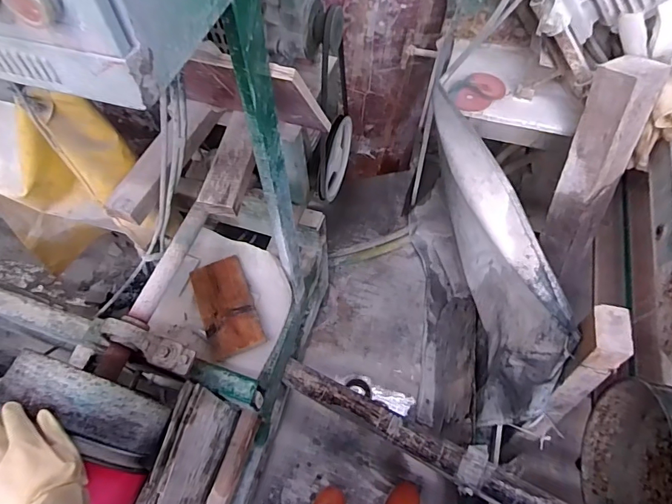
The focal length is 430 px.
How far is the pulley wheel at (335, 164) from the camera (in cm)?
102.2
